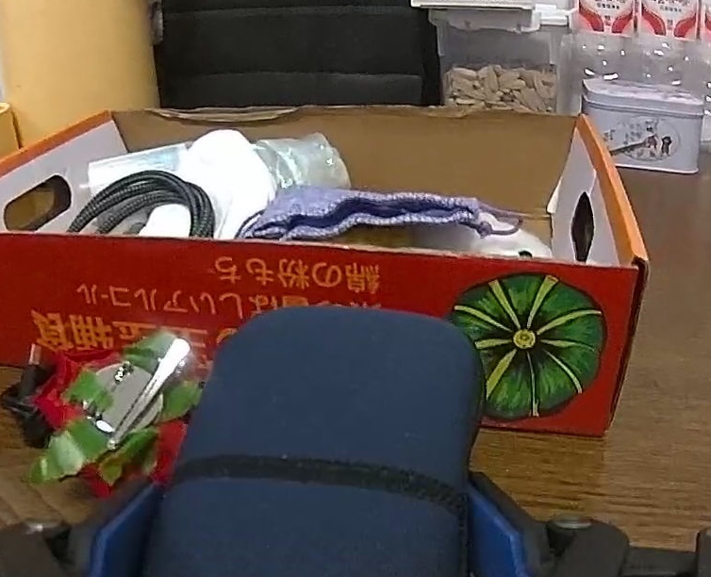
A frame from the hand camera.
> I want to know how far the spot at (491,422) is from the camera. Answer in millimetres. Roughly is fine. Tell me briefly.
About 250mm from the camera.
> Could you check which is nearer to the camera, the spot at (460,201) or the spot at (655,522)? Answer in a sentence.
It's the spot at (655,522).
> Is it more than 500mm from the camera to the spot at (48,269)? Return a boolean.
False
> How much further from the lens than the spot at (21,390) is the spot at (478,28) in millimetres? Roughly is fine. Answer in a sentence.
The spot at (478,28) is farther by 282mm.
> Range to the spot at (161,318) in millimetres? Roughly is fine. Answer in a sentence.
I'd estimate 259mm.
> Estimate the distance that separates the spot at (161,318) and the spot at (478,28). Answer in millimetres. Roughly is fine. Tell me briefly.
About 393mm, straight-line.
